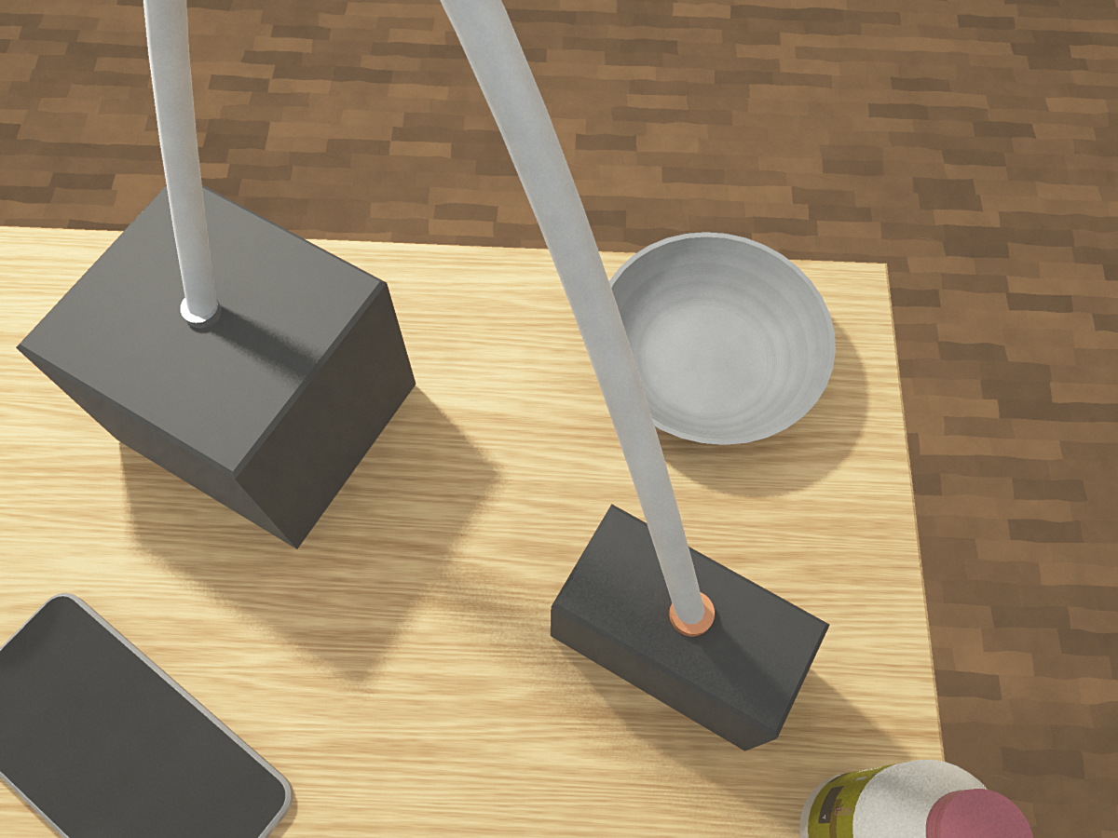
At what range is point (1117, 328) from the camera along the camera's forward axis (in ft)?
4.479

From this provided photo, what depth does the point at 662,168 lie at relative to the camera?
4.817 ft

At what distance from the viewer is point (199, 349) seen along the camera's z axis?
40.0 centimetres

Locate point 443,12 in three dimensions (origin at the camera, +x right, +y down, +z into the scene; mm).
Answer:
(-195, -689, 1593)

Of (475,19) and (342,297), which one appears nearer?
(475,19)

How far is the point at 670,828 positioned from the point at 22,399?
15.78 inches

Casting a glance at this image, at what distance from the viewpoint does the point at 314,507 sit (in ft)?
1.535

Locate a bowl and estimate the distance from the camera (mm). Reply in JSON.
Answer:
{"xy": [724, 336], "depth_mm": 524}

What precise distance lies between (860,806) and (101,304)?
372 millimetres

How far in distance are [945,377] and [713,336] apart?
36.50 inches

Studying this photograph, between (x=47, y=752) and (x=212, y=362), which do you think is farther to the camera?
(x=47, y=752)

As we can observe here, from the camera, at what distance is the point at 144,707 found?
1.433 ft

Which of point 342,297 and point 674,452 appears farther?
point 674,452

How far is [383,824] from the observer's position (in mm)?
426

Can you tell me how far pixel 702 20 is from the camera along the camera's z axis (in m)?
1.594

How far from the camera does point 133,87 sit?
4.984 feet

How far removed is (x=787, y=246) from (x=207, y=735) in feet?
3.859

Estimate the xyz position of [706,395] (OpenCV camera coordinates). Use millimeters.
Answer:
(80, -13, 510)
